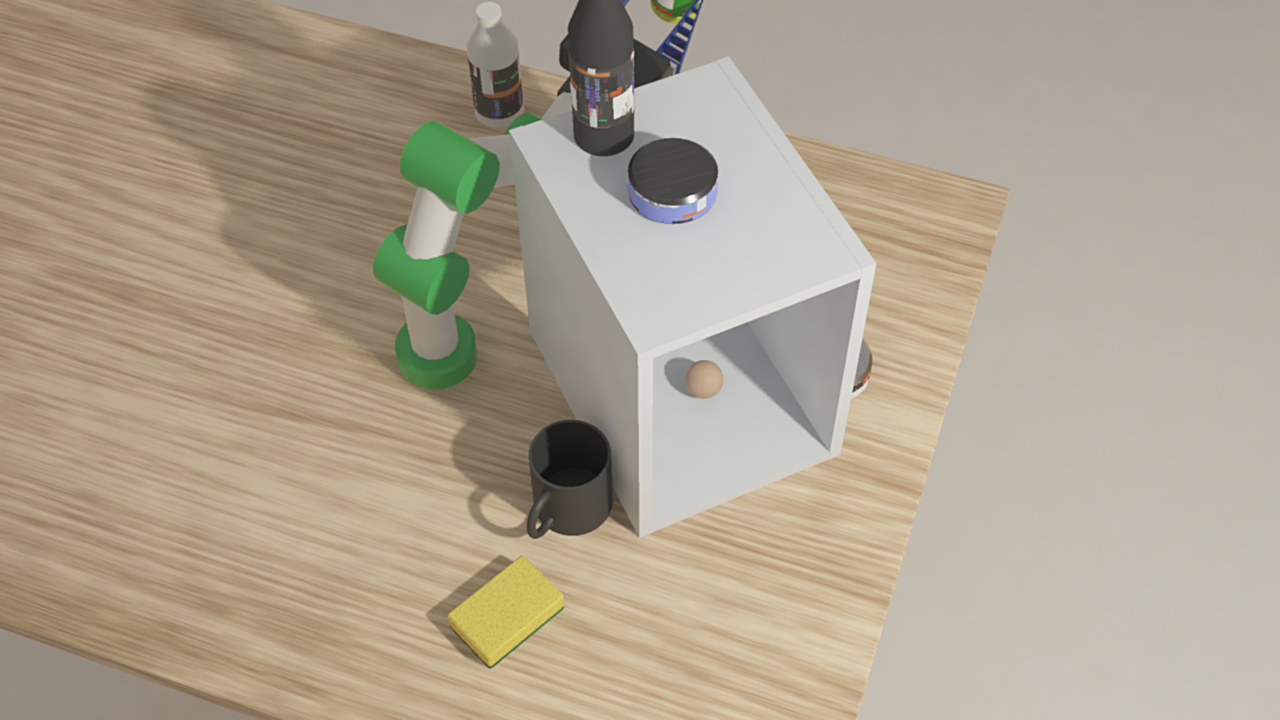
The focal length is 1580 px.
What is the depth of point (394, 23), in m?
3.247
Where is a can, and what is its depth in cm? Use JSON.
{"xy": [672, 180], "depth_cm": 146.0}
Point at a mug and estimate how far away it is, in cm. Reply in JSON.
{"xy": [569, 466], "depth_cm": 170.1}
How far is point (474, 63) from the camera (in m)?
1.923
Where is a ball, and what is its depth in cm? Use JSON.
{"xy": [704, 379], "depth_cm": 171.1}
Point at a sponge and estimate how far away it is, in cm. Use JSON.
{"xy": [506, 611], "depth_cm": 157.9}
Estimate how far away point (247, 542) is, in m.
1.658
